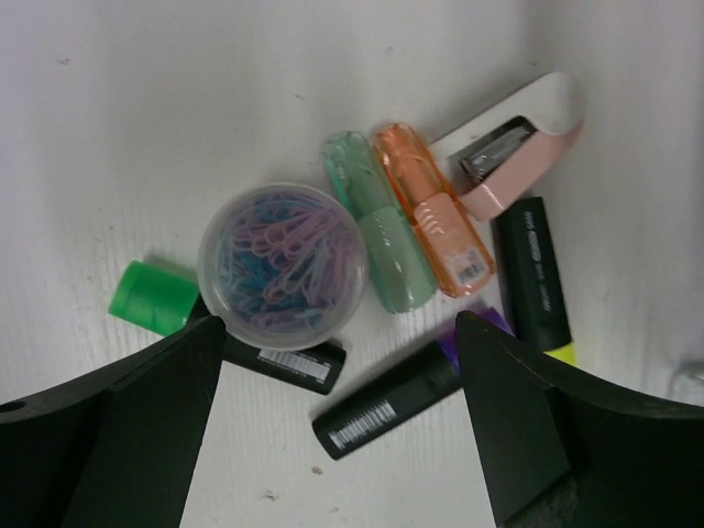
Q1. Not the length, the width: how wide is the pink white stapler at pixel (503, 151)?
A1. ~35mm.

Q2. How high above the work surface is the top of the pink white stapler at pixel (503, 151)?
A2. ~25mm.

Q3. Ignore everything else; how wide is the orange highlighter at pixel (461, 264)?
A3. ~22mm.

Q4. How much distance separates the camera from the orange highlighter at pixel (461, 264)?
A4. ~197mm.

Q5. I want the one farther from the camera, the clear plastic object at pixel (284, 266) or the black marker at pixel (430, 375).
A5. The black marker.

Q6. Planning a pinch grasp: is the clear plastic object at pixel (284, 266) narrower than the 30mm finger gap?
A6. No.

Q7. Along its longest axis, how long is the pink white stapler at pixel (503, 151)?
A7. ~55mm.

